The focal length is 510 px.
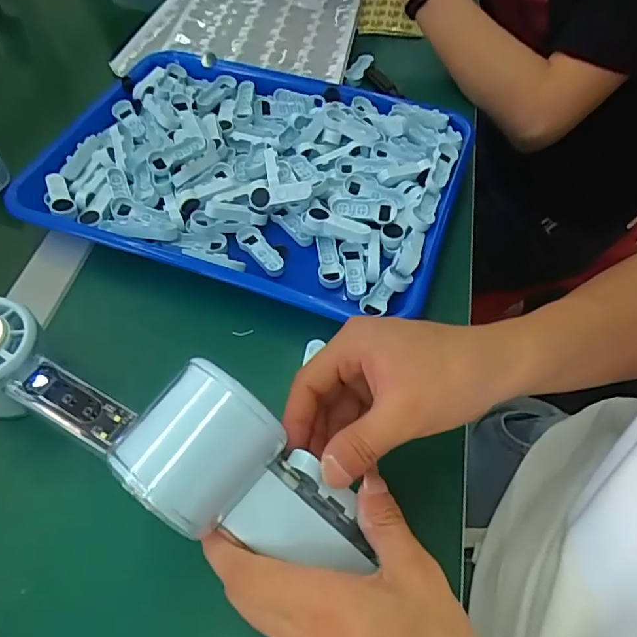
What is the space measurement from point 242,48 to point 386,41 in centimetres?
16.6

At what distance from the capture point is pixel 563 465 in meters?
0.352

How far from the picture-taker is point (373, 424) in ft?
0.758

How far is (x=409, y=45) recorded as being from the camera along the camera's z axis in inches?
22.55

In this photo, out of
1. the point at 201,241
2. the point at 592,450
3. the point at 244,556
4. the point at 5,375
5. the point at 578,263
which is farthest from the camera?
the point at 578,263

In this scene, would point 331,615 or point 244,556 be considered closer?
point 331,615

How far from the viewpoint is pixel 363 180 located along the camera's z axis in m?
0.404

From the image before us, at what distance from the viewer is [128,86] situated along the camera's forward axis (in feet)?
1.547

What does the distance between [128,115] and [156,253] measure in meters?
0.167

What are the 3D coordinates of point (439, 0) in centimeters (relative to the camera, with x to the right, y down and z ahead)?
(11.9, -31.2, 50.3)

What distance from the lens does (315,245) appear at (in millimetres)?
399

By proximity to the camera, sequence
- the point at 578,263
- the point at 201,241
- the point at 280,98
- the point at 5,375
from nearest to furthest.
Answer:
the point at 5,375, the point at 201,241, the point at 280,98, the point at 578,263

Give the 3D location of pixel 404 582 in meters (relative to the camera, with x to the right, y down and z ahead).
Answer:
(0.035, 0.108, 0.206)

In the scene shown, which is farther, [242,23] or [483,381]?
[242,23]

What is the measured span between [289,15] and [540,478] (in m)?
0.529

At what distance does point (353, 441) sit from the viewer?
23.3 cm

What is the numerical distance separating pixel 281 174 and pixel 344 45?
0.808 ft

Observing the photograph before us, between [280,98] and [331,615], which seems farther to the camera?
[280,98]

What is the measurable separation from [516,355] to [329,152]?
263 mm

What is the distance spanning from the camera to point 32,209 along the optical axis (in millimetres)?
378

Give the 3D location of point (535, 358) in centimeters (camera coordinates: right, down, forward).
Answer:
(10.5, 1.9, 24.4)

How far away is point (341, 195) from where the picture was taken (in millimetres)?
402

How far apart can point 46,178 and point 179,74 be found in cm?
16.8
